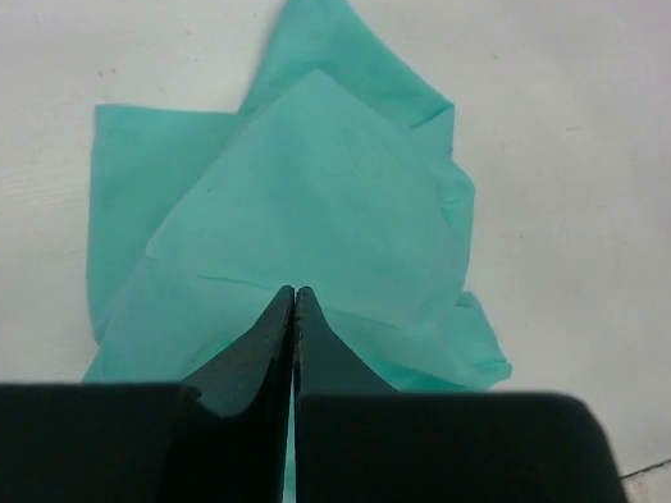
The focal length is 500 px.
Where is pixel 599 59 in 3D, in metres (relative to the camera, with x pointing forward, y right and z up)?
(0.389, 0.206, 0.150)

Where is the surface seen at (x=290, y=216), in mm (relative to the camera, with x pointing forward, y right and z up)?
(248, -23, 17)

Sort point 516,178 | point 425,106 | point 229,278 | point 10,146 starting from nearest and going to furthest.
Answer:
point 229,278 < point 10,146 < point 425,106 < point 516,178

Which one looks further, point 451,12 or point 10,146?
point 451,12

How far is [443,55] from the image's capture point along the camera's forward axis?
0.356m

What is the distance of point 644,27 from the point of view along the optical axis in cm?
39.9

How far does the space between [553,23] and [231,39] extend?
0.800 ft

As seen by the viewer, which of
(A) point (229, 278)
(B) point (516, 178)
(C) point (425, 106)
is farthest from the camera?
(B) point (516, 178)

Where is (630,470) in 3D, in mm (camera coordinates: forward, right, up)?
(398, 231, -171)

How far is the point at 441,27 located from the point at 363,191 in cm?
17.2

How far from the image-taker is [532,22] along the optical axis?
0.374 m

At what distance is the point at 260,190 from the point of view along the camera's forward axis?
0.806ft

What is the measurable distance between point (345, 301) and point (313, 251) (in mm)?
31

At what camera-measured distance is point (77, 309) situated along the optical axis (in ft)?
0.974

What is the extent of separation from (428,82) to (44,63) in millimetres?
250

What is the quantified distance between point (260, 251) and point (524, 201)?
22.2 cm

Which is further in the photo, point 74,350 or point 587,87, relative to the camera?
point 587,87

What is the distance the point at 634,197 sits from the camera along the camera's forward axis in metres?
0.398

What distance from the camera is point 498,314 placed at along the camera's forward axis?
36.9 centimetres

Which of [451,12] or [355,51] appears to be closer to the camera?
[355,51]

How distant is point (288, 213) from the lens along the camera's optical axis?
24.8 centimetres

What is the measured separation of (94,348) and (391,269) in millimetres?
186

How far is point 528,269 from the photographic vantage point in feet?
1.228
